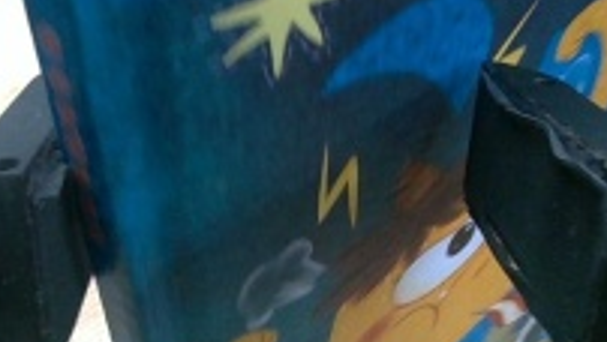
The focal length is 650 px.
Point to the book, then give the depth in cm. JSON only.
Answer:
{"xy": [395, 58], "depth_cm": 8.9}

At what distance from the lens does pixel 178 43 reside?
6.7 centimetres

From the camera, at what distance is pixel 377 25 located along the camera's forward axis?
84 millimetres

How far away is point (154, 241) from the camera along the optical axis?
0.08 m

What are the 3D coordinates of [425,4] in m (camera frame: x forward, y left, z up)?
(0.088, -0.016, 0.022)

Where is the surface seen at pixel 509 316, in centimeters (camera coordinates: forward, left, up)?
(19.0, -5.6, -4.0)

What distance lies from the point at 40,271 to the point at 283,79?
1.42 inches

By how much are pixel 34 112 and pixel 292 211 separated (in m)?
0.04

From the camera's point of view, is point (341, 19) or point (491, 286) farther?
point (491, 286)

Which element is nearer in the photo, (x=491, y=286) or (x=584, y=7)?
(x=584, y=7)

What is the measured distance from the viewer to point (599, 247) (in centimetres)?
7.8

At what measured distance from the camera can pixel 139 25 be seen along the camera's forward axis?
0.207ft

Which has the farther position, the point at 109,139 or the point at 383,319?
the point at 383,319

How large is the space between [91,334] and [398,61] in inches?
7.75

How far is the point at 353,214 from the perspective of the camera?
10.2cm

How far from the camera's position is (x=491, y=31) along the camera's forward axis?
100 mm

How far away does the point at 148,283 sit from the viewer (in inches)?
3.24
